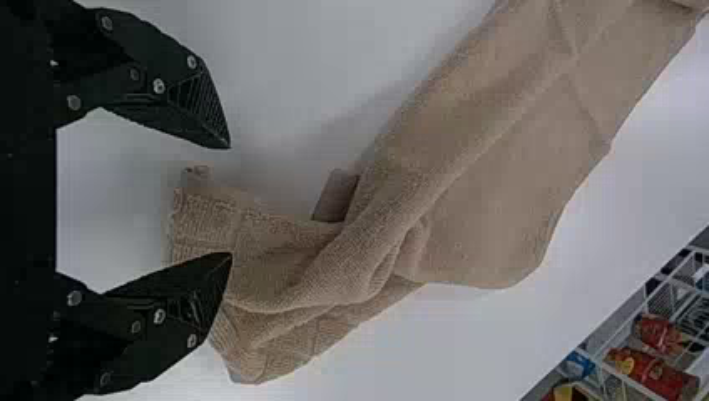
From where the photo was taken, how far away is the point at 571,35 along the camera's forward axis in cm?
31.7

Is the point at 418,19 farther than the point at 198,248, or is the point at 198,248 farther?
the point at 418,19

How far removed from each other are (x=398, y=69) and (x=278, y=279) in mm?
170

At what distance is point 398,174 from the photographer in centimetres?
25.3

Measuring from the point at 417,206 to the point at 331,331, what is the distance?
0.119 metres

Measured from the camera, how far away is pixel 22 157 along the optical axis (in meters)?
0.090

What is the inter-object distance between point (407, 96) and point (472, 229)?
0.437ft

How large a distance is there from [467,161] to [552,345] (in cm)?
29.7

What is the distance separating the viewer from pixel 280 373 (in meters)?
0.267

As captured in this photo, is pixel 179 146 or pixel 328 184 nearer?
pixel 179 146

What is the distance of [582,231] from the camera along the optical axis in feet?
1.320

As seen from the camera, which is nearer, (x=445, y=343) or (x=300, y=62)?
(x=300, y=62)

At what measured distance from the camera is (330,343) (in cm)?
27.9

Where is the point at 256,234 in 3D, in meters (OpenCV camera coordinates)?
(-0.068, 0.023, 0.238)

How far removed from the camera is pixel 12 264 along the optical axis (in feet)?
0.289

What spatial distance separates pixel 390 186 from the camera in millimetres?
248

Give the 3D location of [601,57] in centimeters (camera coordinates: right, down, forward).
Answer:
(23.5, -13.8, 35.0)
